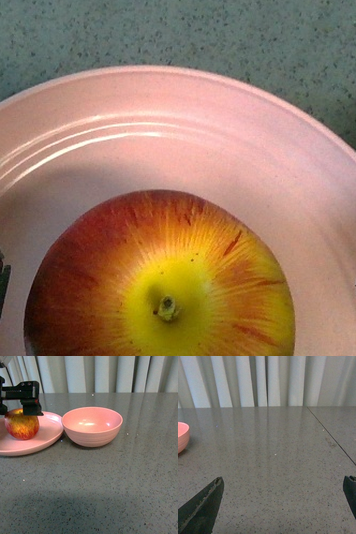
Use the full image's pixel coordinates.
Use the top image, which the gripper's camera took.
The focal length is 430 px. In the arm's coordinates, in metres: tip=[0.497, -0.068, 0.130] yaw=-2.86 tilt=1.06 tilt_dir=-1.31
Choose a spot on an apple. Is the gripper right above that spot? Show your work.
Apple: pixel (159, 304)
Spot straight below the gripper: (173, 244)
Gap right in the image ≈ -0.004 m
Gap up in the image ≈ -0.013 m
Image right, in the arm's axes = (cos(yaw), sin(yaw)) = (cos(-2.86), sin(-2.86)) = (-0.961, -0.278)
Image up, in the arm's axes = (-sin(yaw), cos(yaw)) = (0.278, -0.961)
Move = gap right × image right + gap up × image up = -0.004 × (-0.961, -0.278) + (-0.013) × (0.278, -0.961) = (0.000, 0.014) m
Goal = tip + move = (0.497, -0.068) + (0.000, 0.014) = (0.497, -0.054) m
Distance to move = √(0.000² + 0.014²) = 0.014 m
Lined up (within 0.02 m)? 0.014 < 0.02, so yes
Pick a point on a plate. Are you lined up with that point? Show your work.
Plate: pixel (115, 132)
Spot straight below the gripper: (173, 244)
Gap right in the image ≈ -0.015 m
Gap up in the image ≈ 0.067 m
Image right, in the arm's axes = (cos(yaw), sin(yaw)) = (cos(-2.86), sin(-2.86)) = (-0.961, -0.278)
Image up, in the arm's axes = (-sin(yaw), cos(yaw)) = (0.278, -0.961)
Move = gap right × image right + gap up × image up = -0.015 × (-0.961, -0.278) + 0.067 × (0.278, -0.961) = (0.033, -0.060) m
Goal = tip + move = (0.497, -0.068) + (0.033, -0.060) = (0.530, -0.128) m
Distance to move = √(0.033² + (-0.060)²) = 0.068 m
Lined up (within 0.02 m)? 0.068 ≥ 0.02, so no
